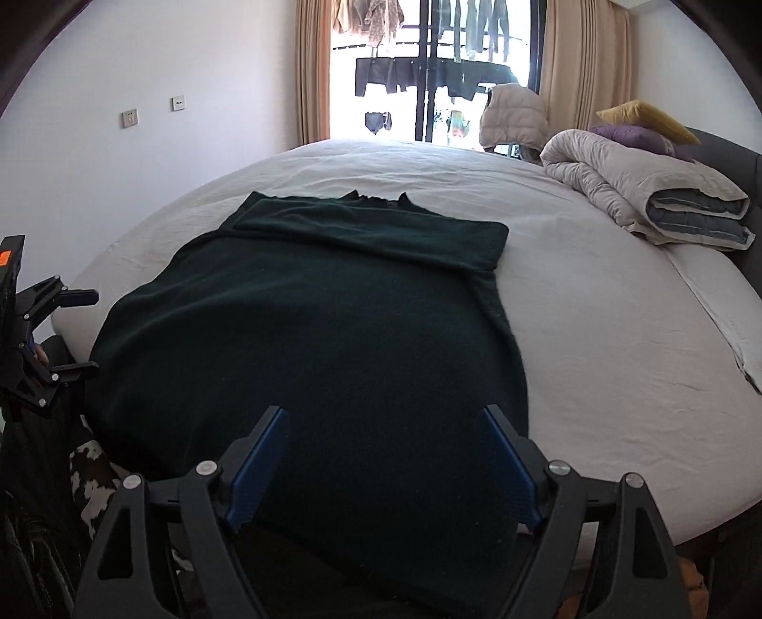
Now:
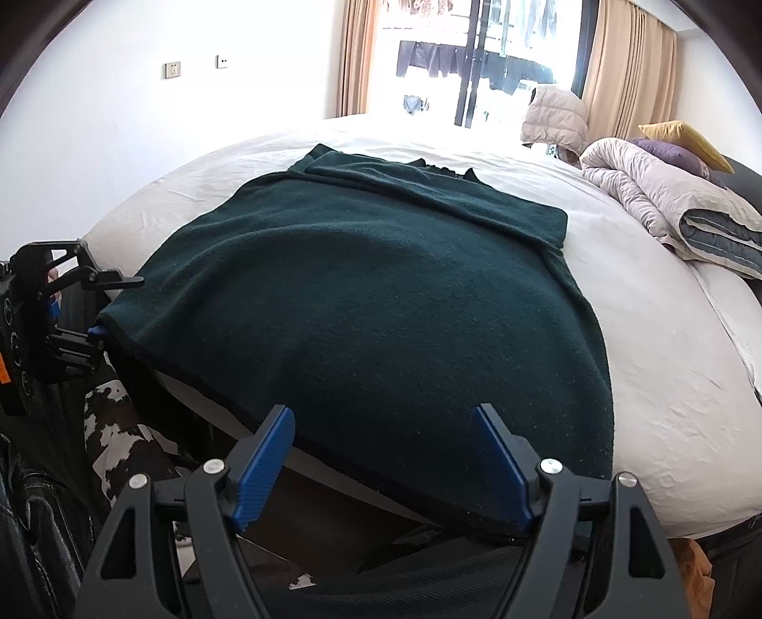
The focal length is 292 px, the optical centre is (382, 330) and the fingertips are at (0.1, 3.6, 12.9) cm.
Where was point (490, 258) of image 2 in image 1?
[399, 301]
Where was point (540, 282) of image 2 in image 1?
[457, 318]
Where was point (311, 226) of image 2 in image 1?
[220, 297]
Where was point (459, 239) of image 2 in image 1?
[368, 285]
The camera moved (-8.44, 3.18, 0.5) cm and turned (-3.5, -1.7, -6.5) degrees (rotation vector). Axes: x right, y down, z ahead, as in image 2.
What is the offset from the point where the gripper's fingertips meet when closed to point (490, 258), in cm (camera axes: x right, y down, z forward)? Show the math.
Match in image 1: (399, 301)
Lens distortion: too large to triangulate
Depth by eye ≈ 28.7 cm
Right of the camera ≈ 11.5 cm
Down from the camera ≈ -7.6 cm
From the fingertips = (right, down, depth) − fingertips = (11.5, -7.6, 28.7) − (0.1, 3.6, 12.9) = (11.4, -11.2, 15.8) cm
If I closed now, would that point be between the fingertips? no
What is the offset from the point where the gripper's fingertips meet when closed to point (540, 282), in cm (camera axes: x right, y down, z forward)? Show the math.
Match in image 1: (457, 318)
Lens distortion: too large to triangulate
Depth by eye ≈ 27.3 cm
Right of the camera ≈ 16.8 cm
Down from the camera ≈ -5.1 cm
From the fingertips = (right, down, depth) − fingertips = (16.8, -5.1, 27.3) − (0.1, 3.6, 12.9) = (16.7, -8.7, 14.4) cm
If I closed now, would that point be between the fingertips? no
